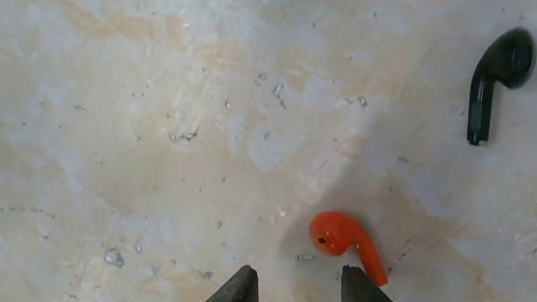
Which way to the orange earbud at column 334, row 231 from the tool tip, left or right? right
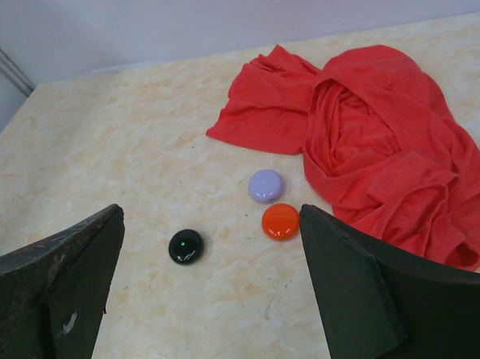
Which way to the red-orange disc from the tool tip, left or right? right
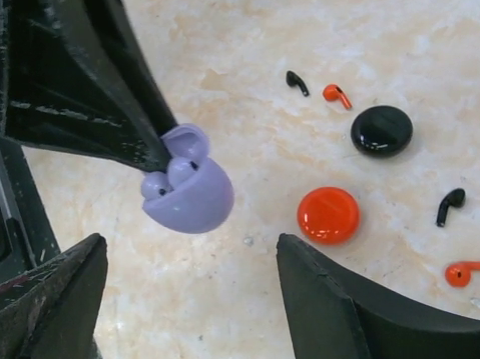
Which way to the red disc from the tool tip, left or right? right
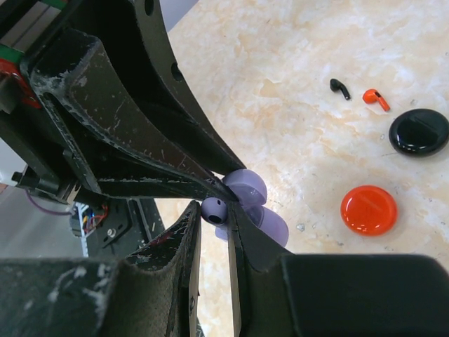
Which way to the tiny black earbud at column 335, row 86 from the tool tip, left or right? right
